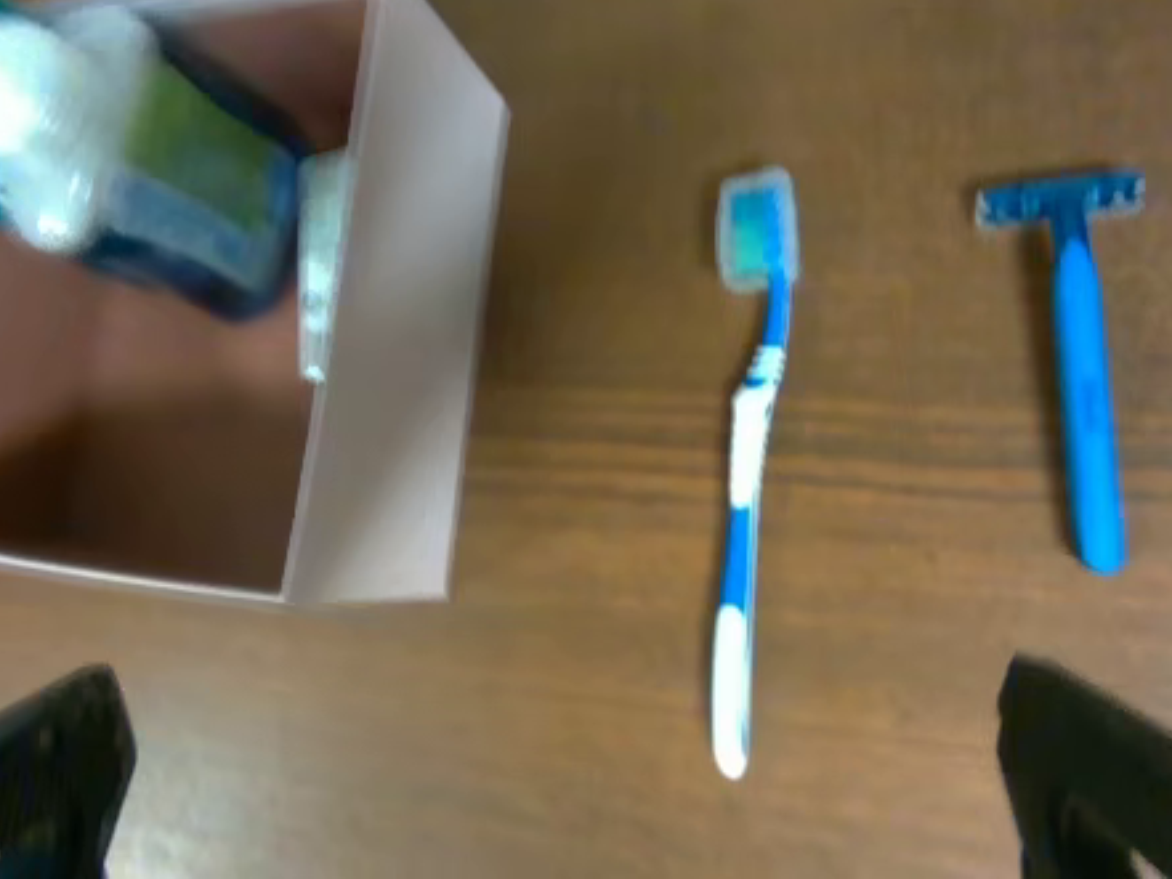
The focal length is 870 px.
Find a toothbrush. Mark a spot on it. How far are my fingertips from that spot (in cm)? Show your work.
Where the fingertips would meet: pixel (540, 714), depth ≈ 9.5 cm
Toothbrush: pixel (758, 213), depth ≈ 28.2 cm
Ahead = object depth - fingertip depth = 28.2 - 9.5 = 18.7 cm
Right of the fingertips ≈ 7.1 cm
Down from the fingertips ≈ -9.5 cm
Total distance = sqrt(ahead^2 + right^2 + down^2) = sqrt(18.7^2 + 7.1^2 + (-9.5)^2) = 22.1 cm
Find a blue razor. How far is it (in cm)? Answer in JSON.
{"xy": [1067, 200], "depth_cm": 25.0}
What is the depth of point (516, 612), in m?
0.298
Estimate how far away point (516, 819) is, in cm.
28.5
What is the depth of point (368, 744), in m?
0.309
